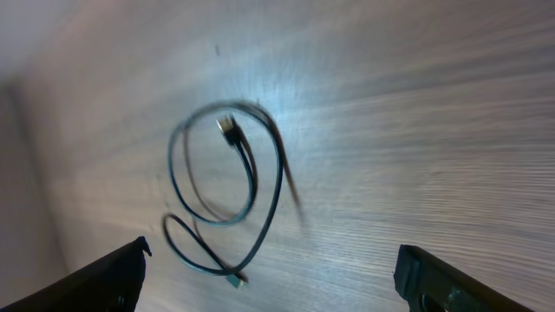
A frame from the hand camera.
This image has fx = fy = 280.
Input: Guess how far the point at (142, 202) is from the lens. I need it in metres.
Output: 0.466 metres
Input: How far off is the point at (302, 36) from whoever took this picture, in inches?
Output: 9.3 inches
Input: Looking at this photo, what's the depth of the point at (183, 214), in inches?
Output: 15.8 inches
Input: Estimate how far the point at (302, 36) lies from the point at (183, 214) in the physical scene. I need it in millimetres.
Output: 291 millimetres
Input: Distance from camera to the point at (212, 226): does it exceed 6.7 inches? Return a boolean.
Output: True
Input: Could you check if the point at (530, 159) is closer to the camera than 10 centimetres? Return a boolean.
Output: False
